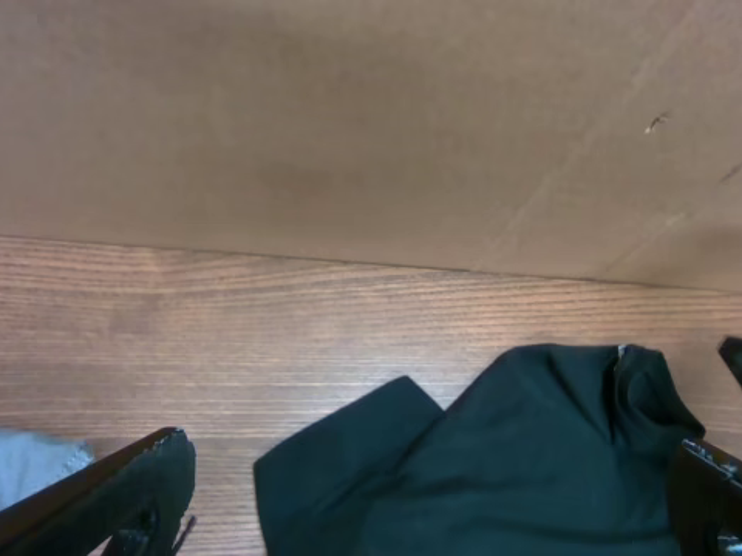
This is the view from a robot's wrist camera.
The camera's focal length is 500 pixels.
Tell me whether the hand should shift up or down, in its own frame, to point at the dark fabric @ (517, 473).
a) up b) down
b
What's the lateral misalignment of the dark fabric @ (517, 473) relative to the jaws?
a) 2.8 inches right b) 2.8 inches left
a
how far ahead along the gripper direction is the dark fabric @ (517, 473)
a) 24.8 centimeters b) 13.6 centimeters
a
